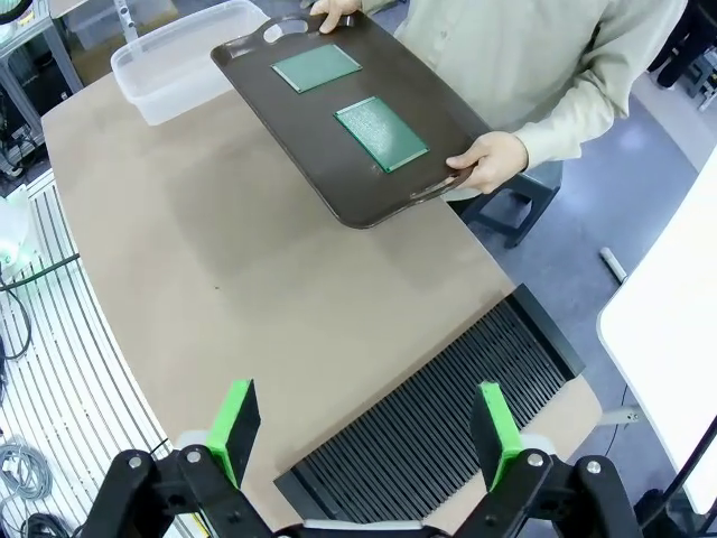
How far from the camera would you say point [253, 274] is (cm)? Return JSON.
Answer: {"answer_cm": 61.5}
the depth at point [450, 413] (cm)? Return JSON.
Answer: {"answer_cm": 56.4}
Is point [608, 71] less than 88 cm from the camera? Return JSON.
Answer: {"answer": true}
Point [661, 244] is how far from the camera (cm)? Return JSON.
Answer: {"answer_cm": 74.5}
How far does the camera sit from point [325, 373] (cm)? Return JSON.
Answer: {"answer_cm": 58.0}
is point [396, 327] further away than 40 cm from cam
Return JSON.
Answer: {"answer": true}
